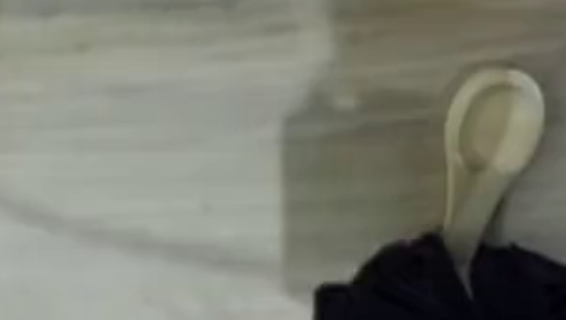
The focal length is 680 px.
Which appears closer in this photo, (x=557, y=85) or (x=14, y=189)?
(x=557, y=85)

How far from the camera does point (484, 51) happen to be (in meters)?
0.178

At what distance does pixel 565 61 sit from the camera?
179 millimetres

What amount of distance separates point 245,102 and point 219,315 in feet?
0.249

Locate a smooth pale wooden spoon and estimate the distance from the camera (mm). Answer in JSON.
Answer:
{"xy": [487, 145], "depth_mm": 200}

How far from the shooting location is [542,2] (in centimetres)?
17.2

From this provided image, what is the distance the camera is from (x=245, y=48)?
180 mm

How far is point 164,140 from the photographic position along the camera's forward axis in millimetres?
193

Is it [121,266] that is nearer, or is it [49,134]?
[49,134]

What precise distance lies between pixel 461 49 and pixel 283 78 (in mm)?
47

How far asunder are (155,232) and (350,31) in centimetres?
8.4

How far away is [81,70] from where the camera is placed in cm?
18.5

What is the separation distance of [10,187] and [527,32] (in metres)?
0.150

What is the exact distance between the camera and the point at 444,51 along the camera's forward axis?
17.9cm

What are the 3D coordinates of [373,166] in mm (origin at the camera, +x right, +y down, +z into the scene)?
(26, 2, 195)

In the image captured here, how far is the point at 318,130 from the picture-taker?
7.50 inches

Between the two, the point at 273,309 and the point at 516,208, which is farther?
the point at 273,309

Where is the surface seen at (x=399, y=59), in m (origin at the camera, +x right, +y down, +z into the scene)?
(0.031, -0.026, 0.180)
